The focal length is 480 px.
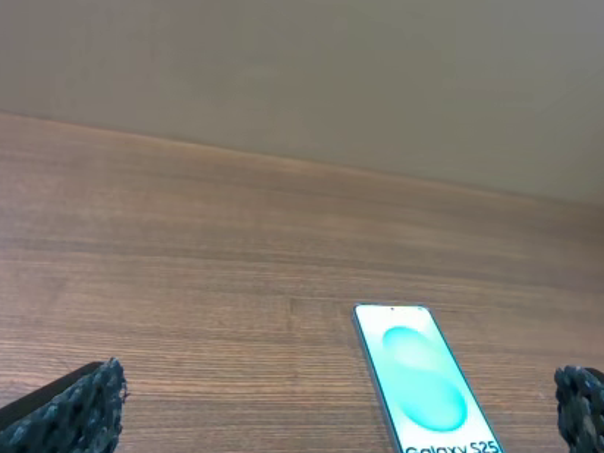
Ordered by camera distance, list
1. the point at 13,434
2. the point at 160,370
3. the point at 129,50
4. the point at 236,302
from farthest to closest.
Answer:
the point at 129,50 > the point at 236,302 > the point at 160,370 > the point at 13,434

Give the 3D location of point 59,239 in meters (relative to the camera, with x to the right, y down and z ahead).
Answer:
(-0.193, 0.010, 0.401)

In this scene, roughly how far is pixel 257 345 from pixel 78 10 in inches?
16.48

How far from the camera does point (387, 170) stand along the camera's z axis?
66.2 centimetres

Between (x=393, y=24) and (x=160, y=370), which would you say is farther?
(x=393, y=24)

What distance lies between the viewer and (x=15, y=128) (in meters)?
0.550

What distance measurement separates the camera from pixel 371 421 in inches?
11.90

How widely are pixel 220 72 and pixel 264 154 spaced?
11.5 centimetres

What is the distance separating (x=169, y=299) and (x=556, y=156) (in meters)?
0.591

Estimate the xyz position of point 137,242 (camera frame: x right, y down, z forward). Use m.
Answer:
(-0.138, 0.013, 0.416)

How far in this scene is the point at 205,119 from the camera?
0.601 m

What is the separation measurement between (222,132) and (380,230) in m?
0.242

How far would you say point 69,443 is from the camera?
8.5 cm

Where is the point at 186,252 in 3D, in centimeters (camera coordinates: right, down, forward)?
(-9.7, 2.2, 41.8)

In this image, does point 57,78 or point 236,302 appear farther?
point 57,78

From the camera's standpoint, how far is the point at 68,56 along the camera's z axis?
0.550 metres

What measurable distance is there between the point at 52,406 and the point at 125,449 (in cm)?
21.0

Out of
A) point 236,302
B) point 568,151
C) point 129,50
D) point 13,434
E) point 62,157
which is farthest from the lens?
point 568,151

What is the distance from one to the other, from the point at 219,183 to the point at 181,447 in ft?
1.035

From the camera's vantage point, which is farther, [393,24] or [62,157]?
[393,24]

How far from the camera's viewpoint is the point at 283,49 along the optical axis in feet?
1.849

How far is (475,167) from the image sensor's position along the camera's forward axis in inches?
26.45

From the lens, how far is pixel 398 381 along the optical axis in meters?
0.326
